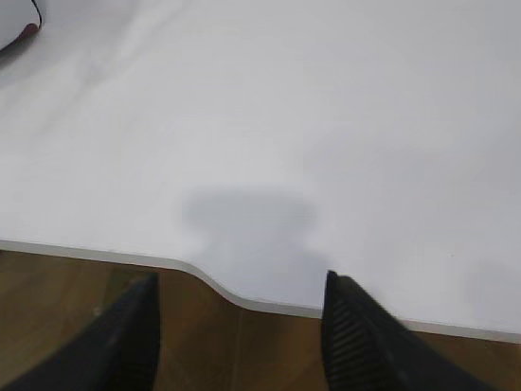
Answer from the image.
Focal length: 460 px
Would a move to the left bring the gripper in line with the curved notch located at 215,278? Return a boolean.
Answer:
True
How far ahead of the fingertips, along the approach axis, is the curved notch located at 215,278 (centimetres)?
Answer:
Approximately 18.5 cm.
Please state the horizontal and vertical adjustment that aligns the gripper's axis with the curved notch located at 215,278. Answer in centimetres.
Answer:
Left: 1.5 cm, down: 11.0 cm.
